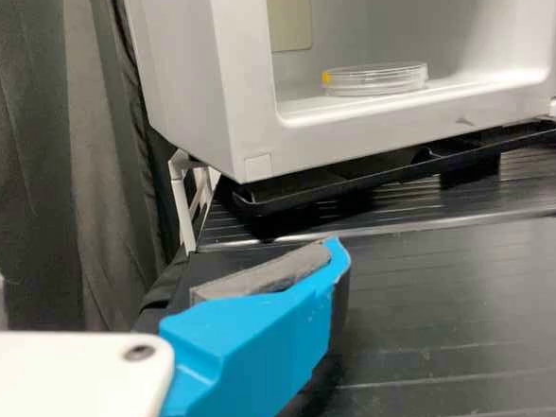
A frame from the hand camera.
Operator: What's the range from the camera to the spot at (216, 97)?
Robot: 272 mm
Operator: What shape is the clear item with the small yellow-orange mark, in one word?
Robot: Round
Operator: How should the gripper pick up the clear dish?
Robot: Grip it gently by its sides and keep it level, since thin clear dishes can crack or tip.
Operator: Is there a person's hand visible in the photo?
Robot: No, there is no hand in view.
